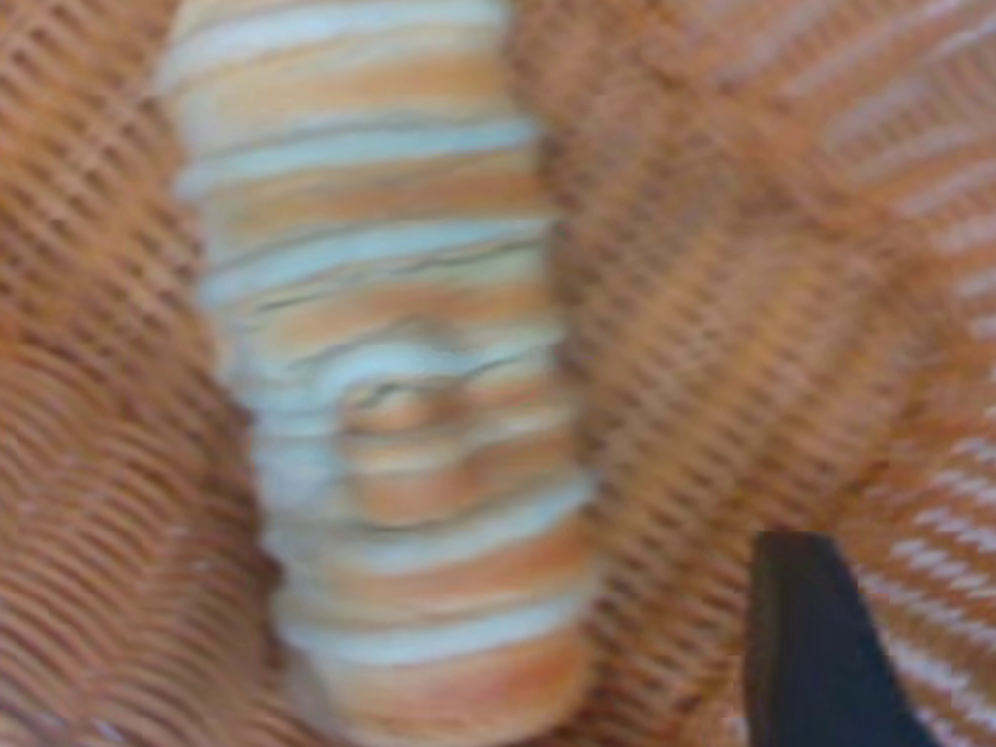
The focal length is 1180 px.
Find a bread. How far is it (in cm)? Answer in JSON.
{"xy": [362, 187], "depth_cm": 19.6}
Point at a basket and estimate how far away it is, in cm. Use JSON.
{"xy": [829, 78], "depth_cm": 23.5}
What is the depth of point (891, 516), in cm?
25.1
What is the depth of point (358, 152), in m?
0.197
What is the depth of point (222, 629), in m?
0.201
